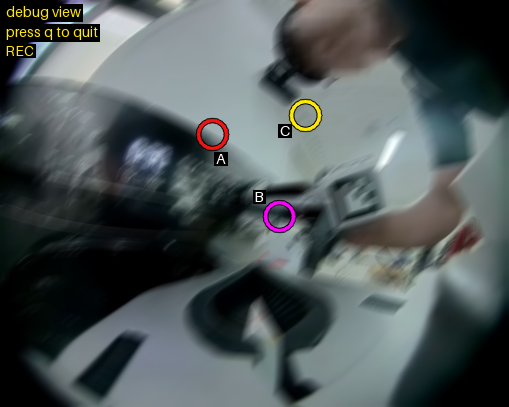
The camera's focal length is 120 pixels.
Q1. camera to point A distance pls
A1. ~91 cm.

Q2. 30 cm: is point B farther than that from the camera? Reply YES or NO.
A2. NO.

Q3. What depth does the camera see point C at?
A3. ~199 cm.

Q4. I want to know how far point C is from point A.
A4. ~213 cm.

